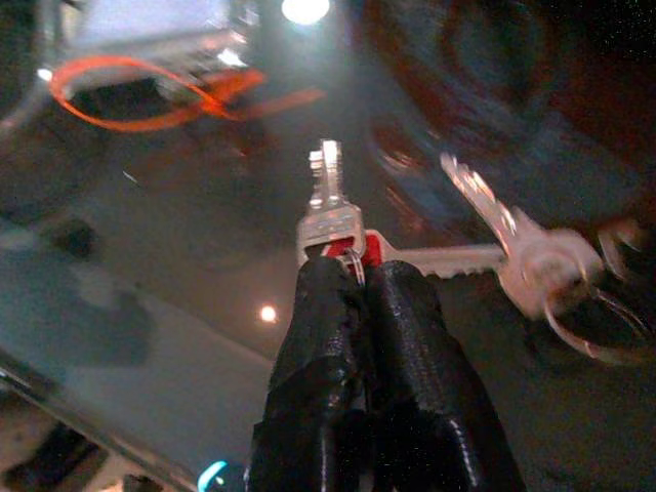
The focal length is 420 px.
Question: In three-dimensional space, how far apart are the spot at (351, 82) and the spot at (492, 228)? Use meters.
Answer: ~0.074 m

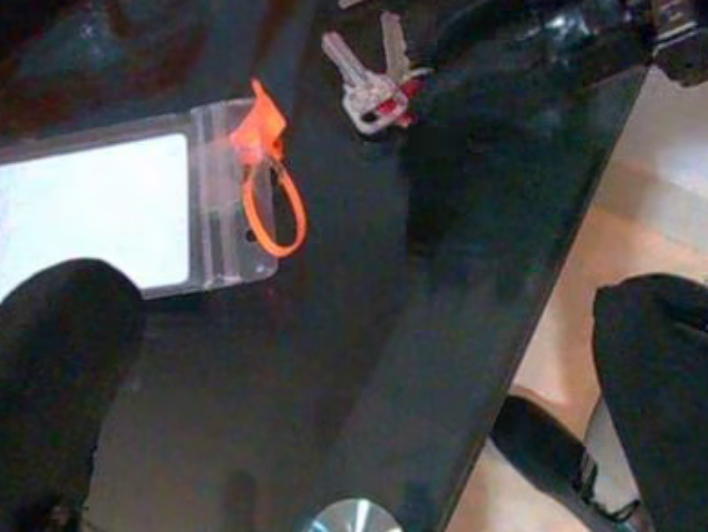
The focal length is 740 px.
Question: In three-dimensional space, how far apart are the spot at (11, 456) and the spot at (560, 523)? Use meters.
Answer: ~0.788 m

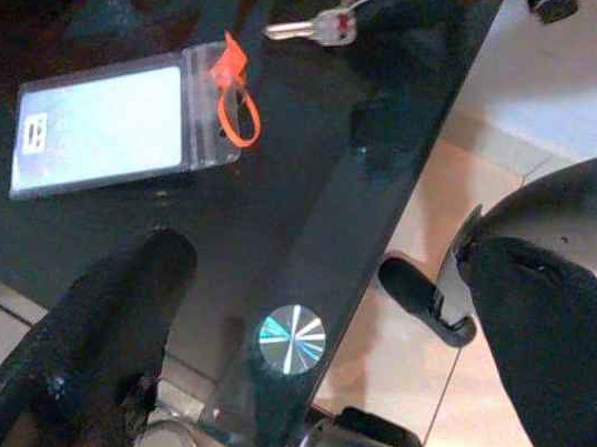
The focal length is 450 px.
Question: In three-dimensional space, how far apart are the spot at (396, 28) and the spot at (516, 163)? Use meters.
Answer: ~0.704 m

